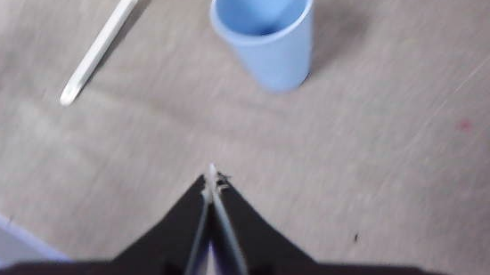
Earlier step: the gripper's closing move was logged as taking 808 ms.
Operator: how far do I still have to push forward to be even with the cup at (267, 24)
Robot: 291 millimeters
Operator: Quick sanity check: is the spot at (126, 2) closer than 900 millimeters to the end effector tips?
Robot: yes
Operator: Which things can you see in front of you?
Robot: I can see a blue cup, a thin white stick-like object, part of a pale bluish object at the lower left edge, and my dark gripper.
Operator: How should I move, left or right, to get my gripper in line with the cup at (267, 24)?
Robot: right
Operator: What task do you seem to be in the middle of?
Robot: I seem to be working with objects on a tabletop, but the exact task isn't clear from this one picture.
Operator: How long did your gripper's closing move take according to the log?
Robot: The log says it took 808 ms.
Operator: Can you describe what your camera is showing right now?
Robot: My camera looks down on a greyish-brown surface with a blue item and a thin white item near the top, and dark gripper fingers at the bottom.
